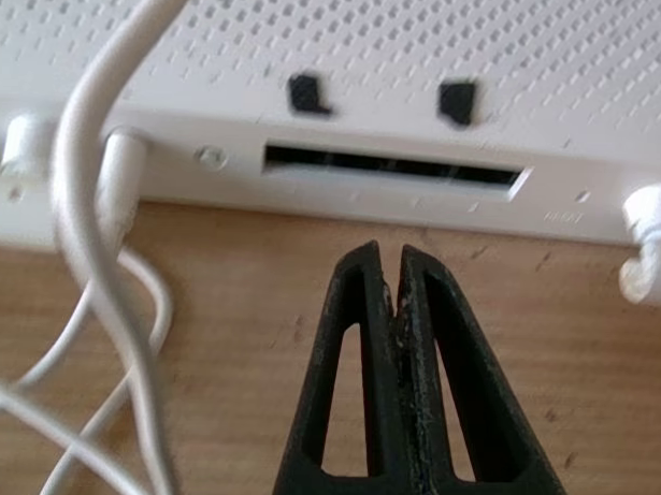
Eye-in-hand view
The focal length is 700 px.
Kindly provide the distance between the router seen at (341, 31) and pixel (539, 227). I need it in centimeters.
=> 6.7
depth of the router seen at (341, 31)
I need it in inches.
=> 6.1
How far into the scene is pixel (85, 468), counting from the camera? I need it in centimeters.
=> 14.3
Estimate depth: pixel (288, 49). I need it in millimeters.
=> 151
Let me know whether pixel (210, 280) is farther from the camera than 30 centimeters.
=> No.
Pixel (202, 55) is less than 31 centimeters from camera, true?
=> Yes.
